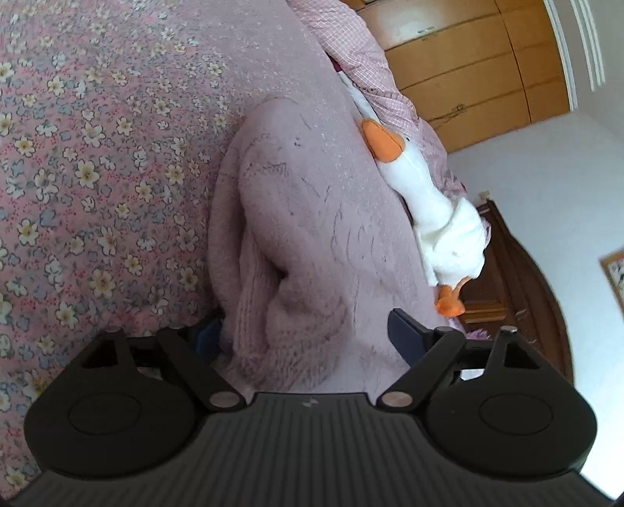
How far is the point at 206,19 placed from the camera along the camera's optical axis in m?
0.198

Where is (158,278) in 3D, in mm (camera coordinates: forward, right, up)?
(114, -67, -14)

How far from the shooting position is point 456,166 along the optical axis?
2527mm

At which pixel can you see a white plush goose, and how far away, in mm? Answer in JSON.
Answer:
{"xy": [437, 218], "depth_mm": 869}

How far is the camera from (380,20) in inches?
73.55

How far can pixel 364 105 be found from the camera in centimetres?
82.0

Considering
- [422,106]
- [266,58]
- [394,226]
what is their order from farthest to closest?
[422,106] > [394,226] > [266,58]

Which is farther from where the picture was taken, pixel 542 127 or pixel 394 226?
pixel 542 127

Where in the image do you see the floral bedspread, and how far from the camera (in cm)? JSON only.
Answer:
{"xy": [90, 163], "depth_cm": 9.3}

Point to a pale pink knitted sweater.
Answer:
(312, 218)

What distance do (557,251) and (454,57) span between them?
184.6 cm

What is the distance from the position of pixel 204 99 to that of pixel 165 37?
0.060 meters

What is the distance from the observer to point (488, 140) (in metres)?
2.479

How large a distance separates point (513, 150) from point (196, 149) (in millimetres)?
2976

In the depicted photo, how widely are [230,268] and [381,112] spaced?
0.882 meters

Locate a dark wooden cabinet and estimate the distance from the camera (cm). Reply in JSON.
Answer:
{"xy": [519, 293], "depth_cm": 141.8}

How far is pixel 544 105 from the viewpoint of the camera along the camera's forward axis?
2.030 meters

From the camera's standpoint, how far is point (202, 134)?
0.541 feet

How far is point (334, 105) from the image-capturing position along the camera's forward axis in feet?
1.697

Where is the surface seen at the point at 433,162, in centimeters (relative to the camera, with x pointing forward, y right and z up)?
(124.1, 56.2, 39.3)

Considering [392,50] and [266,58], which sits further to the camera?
[392,50]
